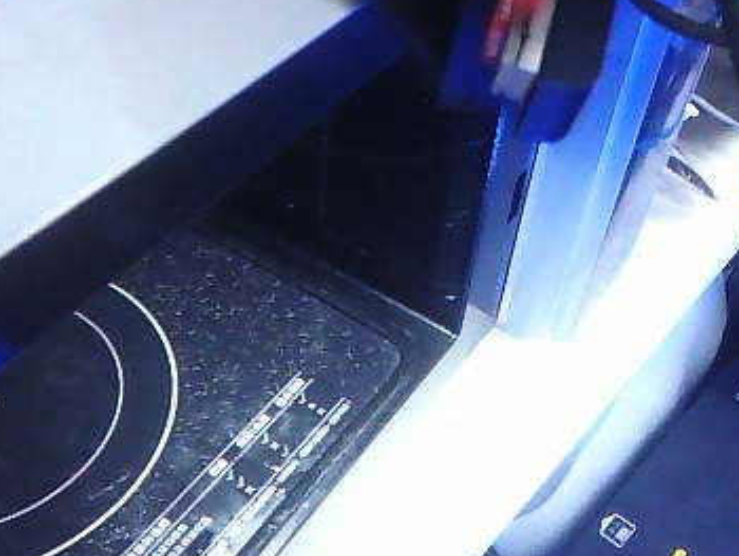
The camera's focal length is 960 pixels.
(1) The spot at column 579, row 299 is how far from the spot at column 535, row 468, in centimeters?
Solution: 8.3cm
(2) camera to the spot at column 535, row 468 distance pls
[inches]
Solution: 17.2in
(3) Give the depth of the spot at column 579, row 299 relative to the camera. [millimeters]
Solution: 452mm
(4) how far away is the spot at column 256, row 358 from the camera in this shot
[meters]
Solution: 0.412m
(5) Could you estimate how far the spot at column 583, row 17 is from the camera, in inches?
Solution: 6.1in
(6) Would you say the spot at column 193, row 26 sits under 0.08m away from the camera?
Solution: nope
